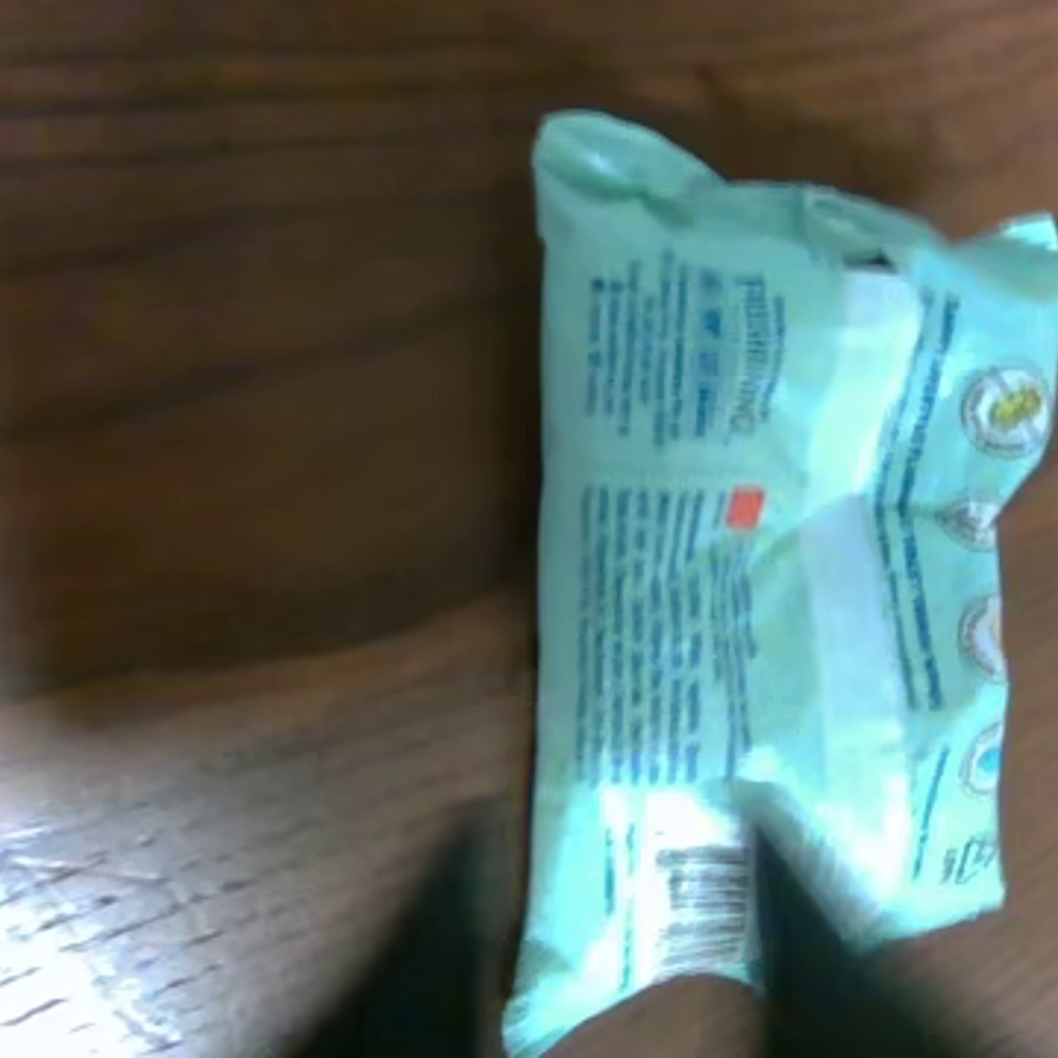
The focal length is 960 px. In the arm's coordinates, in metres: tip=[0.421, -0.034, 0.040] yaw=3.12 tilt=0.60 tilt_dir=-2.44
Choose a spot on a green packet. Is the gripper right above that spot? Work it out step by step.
Green packet: pixel (797, 354)
Spot straight below the gripper: (441, 751)
Error right in the image ≈ 0.036 m
Error up in the image ≈ 0.055 m
Image right, in the arm's axes = (cos(yaw), sin(yaw)) = (cos(3.12), sin(3.12)) = (-1.000, 0.022)
Image up, in the arm's axes = (-sin(yaw), cos(yaw)) = (-0.022, -1.000)
Move = error right × image right + error up × image up = 0.036 × (-1.000, 0.022) + 0.055 × (-0.022, -1.000) = (-0.037, -0.054) m
Target = tip + move = (0.421, -0.034) + (-0.037, -0.054) = (0.384, -0.088) m
Length of the move = √((-0.037)² + (-0.054)²) = 0.065 m
Lined up (within 0.02 m)? 0.065 ≥ 0.02, so no
